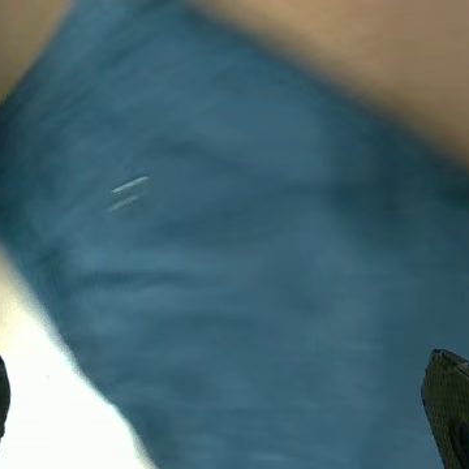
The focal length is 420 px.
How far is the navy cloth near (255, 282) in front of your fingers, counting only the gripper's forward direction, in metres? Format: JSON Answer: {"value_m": 0.17}
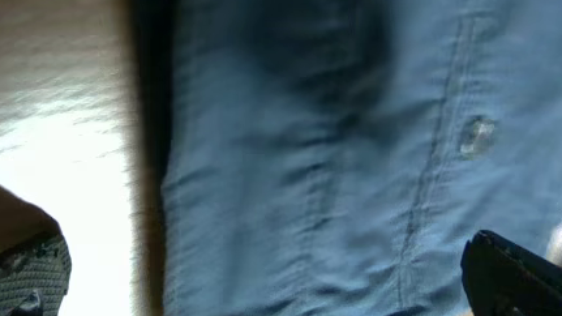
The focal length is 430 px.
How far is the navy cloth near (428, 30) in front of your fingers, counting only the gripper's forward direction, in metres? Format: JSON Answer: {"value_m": 0.07}
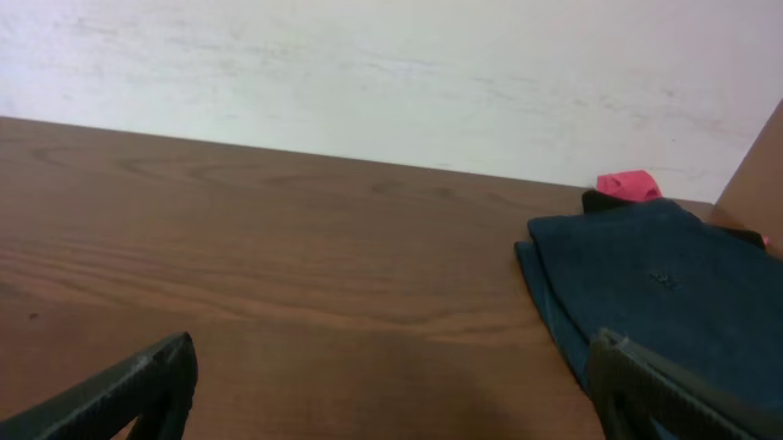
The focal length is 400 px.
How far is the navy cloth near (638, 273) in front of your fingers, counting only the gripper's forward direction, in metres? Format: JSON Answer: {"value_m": 0.25}
